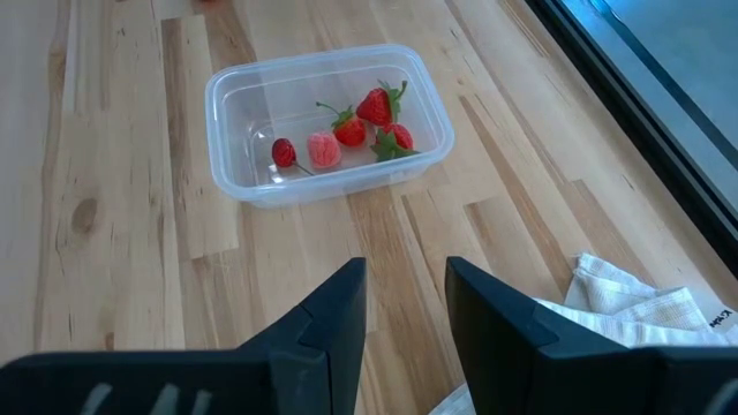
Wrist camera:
| depth to the spot at (427, 85) (inches) | 12 |
| depth to the spot at (249, 231) (inches) | 11 |
| depth to the spot at (164, 23) (inches) | 15 |
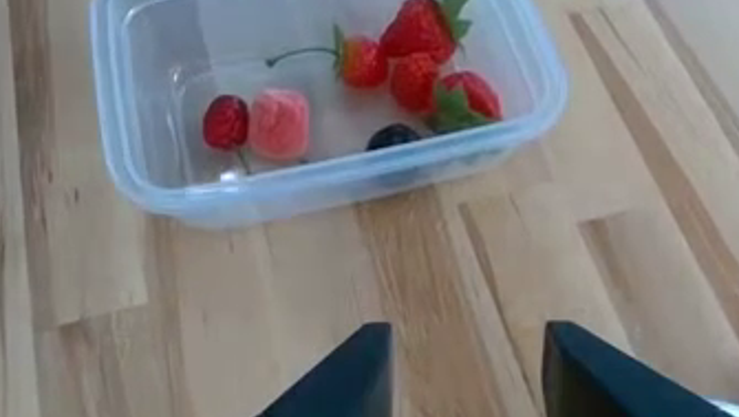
| depth to the spot at (307, 193) (inches) | 11 |
| depth to the spot at (76, 118) (inches) | 13 |
| depth to the spot at (519, 347) (inches) | 11 |
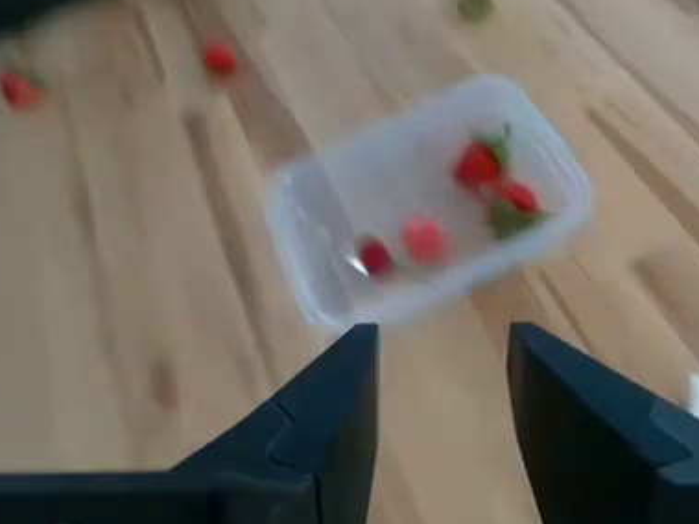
| depth to the spot at (227, 19) (inches) | 21 |
| depth to the spot at (404, 513) (inches) | 12 |
| depth to the spot at (388, 438) (inches) | 13 |
